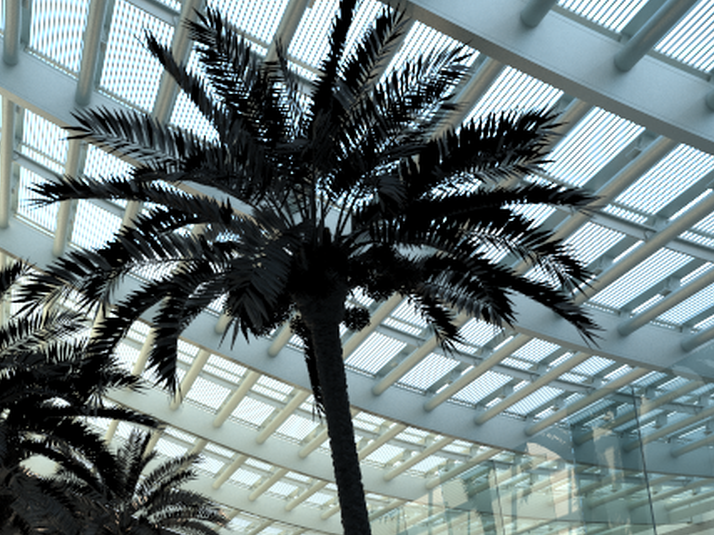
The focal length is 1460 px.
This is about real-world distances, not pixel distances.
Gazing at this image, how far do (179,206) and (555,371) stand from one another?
34.4ft

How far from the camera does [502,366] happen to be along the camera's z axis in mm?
22946

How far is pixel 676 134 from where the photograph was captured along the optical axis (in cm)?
1415

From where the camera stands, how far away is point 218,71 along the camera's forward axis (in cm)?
1266

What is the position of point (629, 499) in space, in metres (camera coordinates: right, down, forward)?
(1.85, 1.54, 9.75)

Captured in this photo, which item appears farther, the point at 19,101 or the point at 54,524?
the point at 54,524

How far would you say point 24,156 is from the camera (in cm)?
2200

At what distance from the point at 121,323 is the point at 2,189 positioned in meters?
10.1

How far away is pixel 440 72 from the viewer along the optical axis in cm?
1288

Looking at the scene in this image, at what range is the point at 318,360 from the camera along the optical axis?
13.1 meters

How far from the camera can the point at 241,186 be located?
12.4 m

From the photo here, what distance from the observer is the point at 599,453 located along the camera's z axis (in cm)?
979

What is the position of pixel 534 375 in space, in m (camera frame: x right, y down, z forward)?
(2.78, 1.67, 23.02)

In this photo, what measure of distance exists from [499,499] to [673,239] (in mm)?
5866

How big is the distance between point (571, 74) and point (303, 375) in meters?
12.2

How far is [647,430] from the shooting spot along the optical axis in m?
9.79

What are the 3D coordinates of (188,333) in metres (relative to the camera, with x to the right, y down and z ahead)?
(-2.82, 1.12, 24.89)

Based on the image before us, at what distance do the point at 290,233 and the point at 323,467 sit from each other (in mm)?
19626

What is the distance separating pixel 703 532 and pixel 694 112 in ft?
19.5
